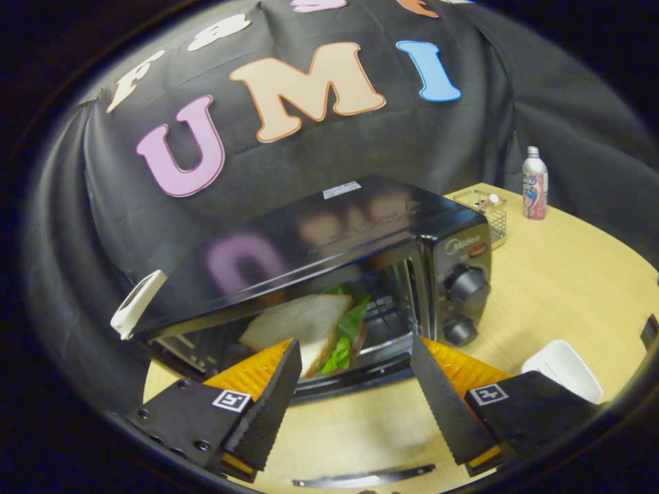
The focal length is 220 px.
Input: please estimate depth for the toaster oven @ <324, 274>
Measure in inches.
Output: Approximately 5.2 inches.
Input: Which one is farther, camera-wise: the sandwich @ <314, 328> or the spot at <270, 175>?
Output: The spot at <270, 175> sits farther back.
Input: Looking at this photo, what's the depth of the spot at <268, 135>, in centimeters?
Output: The camera is 50.8 centimeters from the spot at <268, 135>.
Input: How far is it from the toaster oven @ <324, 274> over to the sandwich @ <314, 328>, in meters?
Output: Straight line: 0.099 meters.
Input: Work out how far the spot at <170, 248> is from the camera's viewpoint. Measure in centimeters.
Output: Depth: 63.0 centimeters.
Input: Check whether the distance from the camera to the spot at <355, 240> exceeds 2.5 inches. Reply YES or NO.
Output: YES.
